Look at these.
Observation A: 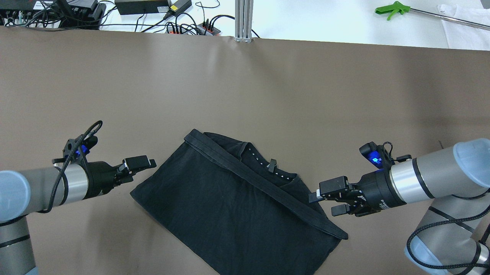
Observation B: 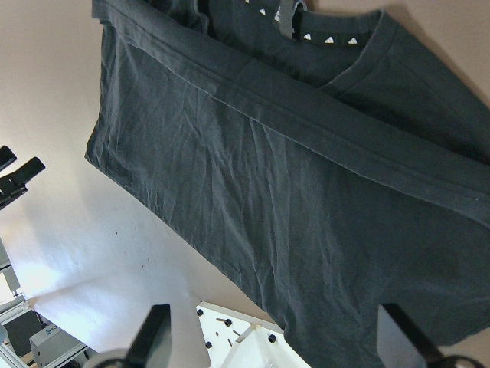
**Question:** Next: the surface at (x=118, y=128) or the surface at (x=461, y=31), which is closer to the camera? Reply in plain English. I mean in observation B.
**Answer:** Pretty sure it's the surface at (x=461, y=31).

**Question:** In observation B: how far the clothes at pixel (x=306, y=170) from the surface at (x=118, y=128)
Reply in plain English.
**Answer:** About 32.6 centimetres apart.

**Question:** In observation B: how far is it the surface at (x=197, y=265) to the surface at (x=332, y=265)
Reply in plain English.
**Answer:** 23.5 centimetres or so.

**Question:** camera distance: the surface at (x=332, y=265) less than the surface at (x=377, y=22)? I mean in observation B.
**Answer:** no

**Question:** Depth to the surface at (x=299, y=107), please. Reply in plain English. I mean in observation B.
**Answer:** It's about 32.4 centimetres away.

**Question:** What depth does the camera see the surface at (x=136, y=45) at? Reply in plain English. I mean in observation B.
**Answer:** 45.8 centimetres from the camera.

